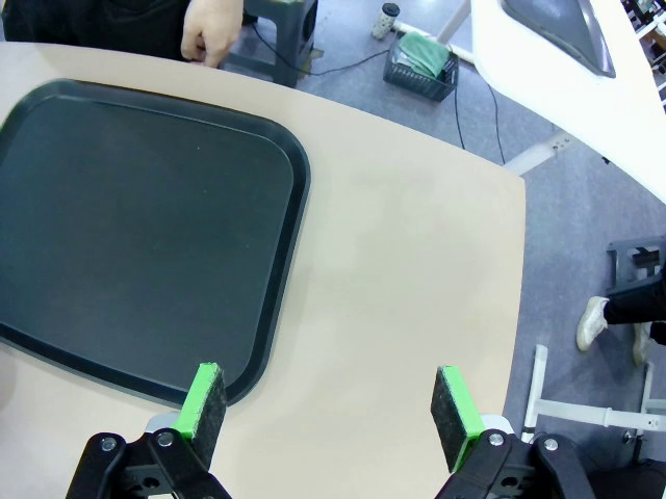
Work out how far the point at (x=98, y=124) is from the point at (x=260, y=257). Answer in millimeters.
About 216 mm
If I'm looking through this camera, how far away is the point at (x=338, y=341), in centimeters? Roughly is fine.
About 33 cm
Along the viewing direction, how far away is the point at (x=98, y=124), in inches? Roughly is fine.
About 12 in
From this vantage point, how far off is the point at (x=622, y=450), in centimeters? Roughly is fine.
About 130 cm
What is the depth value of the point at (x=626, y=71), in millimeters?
About 564 mm
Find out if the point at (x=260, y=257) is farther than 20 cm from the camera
Yep
